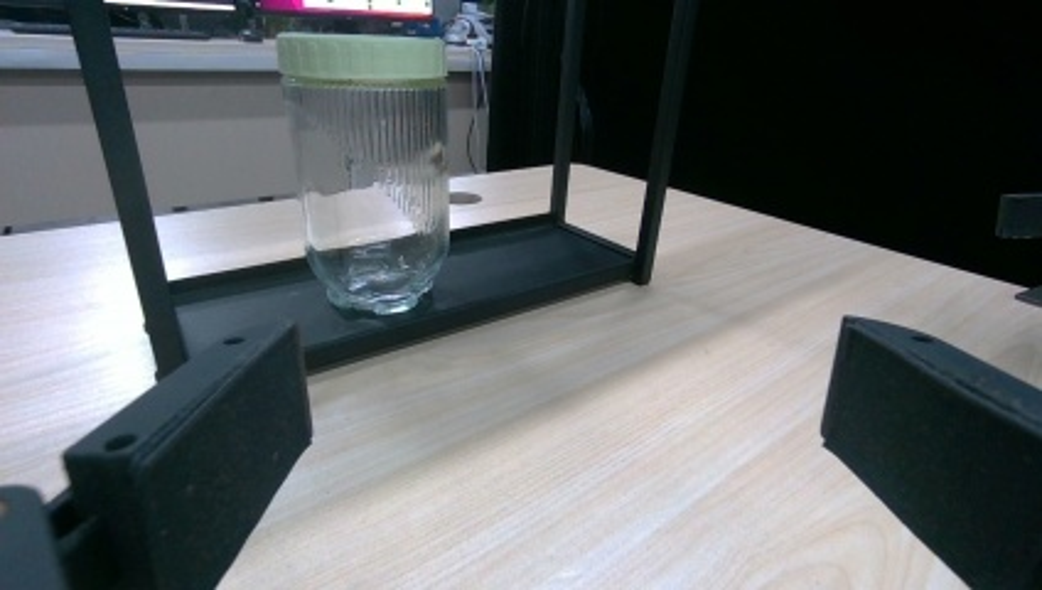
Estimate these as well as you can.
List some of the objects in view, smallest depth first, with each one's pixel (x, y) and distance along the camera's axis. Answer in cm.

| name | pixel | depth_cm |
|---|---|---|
| clear glass jar | [367, 114] | 23.7 |
| black metal rack | [492, 271] | 36.0 |

